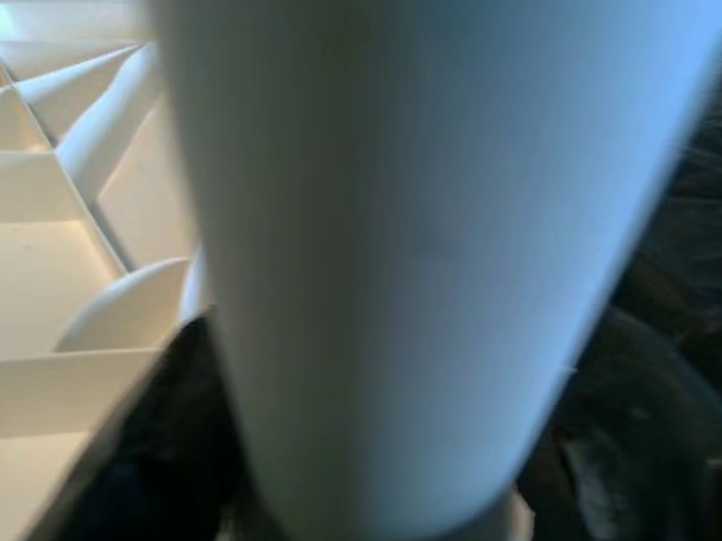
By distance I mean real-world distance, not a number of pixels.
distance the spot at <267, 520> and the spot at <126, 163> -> approx 0.214 m
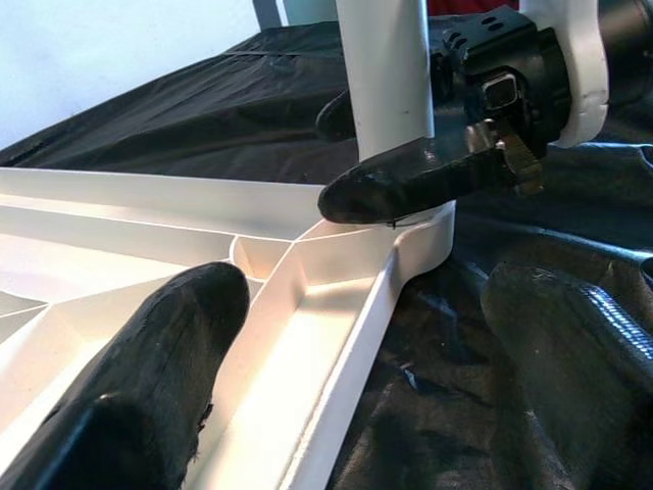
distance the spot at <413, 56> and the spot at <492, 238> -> approx 0.100 m
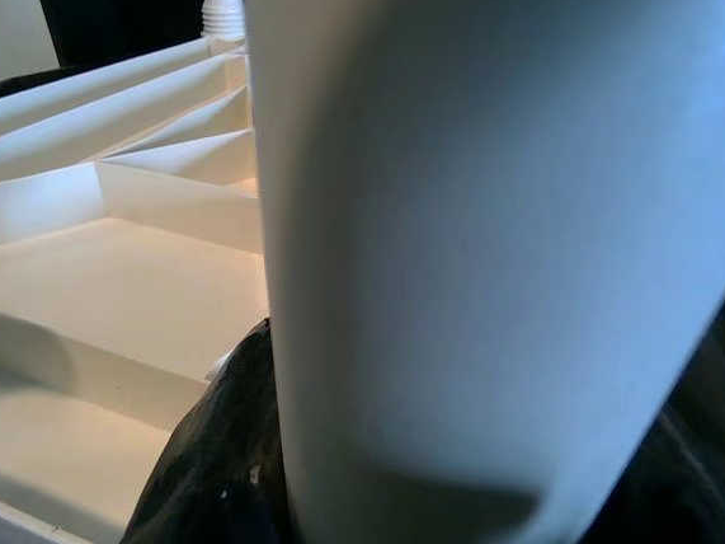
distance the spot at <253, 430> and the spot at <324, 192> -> approx 0.031 m
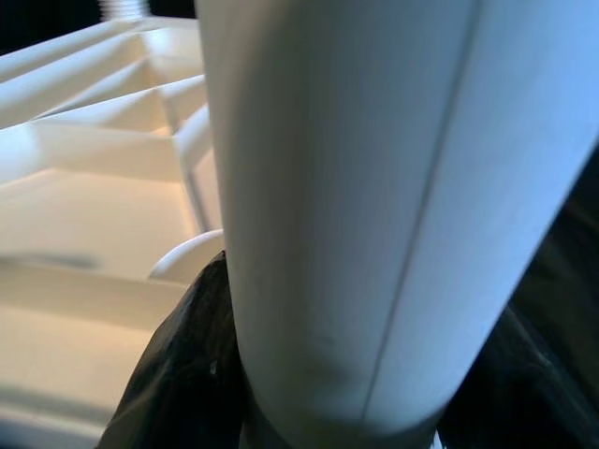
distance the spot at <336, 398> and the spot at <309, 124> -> approx 0.038 m
